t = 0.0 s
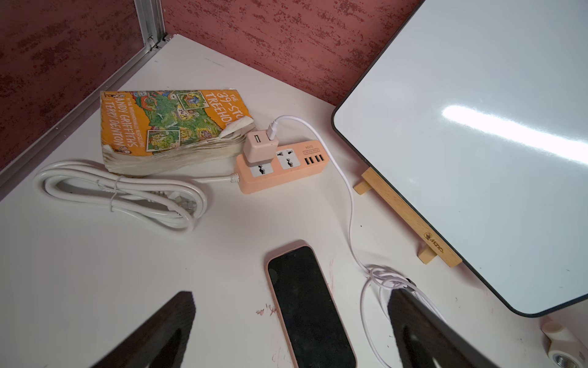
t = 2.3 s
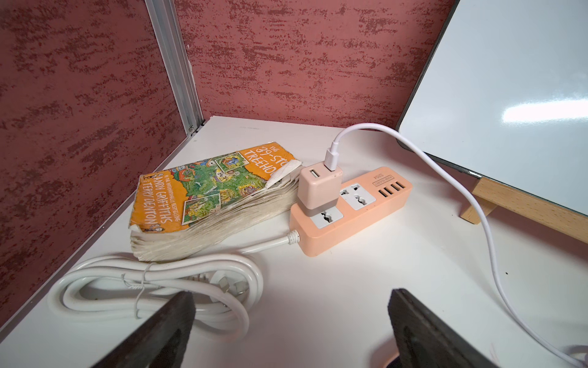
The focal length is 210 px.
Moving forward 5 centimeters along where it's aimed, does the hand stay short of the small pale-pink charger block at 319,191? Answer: yes
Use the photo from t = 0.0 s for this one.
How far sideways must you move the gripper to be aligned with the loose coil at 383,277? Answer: 14.1 centimeters to the right
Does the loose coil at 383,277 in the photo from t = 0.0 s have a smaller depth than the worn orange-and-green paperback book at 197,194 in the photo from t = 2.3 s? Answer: no
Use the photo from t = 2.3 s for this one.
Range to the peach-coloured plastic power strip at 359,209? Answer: 23.2 centimeters
